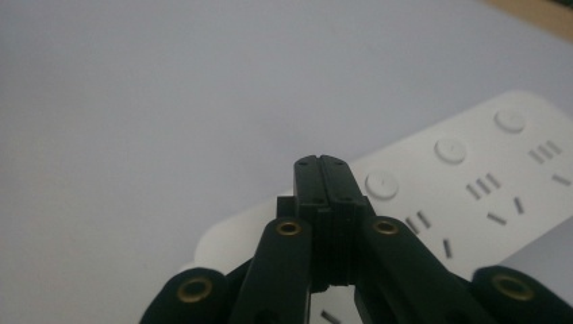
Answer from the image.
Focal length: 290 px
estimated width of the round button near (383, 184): 14 mm.
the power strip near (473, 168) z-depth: 135 mm.
